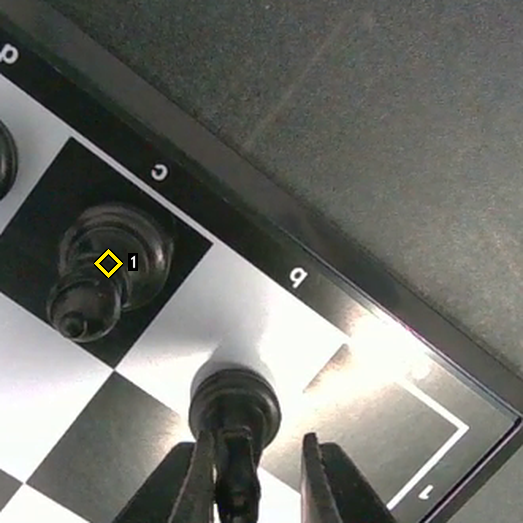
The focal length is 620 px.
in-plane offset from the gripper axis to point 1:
2.3 centimetres left and 3.0 centimetres up
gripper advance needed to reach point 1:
1.1 centimetres
